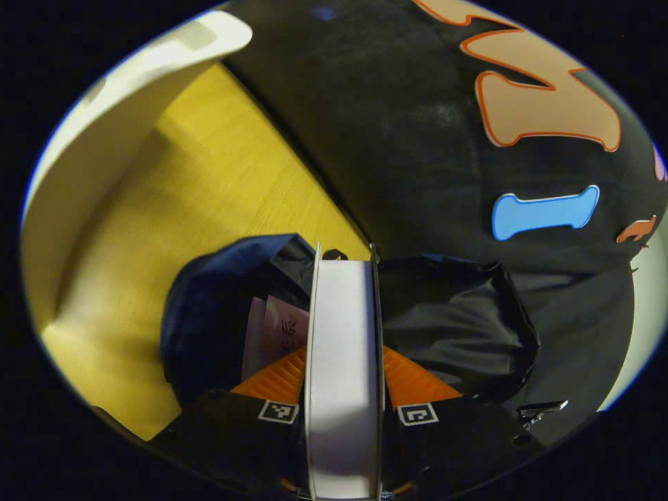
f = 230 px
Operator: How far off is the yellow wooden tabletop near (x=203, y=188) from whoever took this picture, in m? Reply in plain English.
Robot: In camera coordinates, the yellow wooden tabletop near (x=203, y=188) has a depth of 0.238 m.
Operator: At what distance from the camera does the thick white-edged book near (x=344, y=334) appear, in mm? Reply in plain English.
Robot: From the viewpoint of this photo, the thick white-edged book near (x=344, y=334) is 110 mm away.
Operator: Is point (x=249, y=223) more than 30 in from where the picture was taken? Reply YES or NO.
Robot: NO.
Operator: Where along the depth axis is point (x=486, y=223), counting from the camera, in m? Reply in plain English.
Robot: From where the picture was taken, point (x=486, y=223) is about 0.406 m away.
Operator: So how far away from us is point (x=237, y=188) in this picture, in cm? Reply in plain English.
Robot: Point (x=237, y=188) is at a depth of 28.6 cm.
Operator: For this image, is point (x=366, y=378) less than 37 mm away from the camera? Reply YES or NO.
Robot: NO.
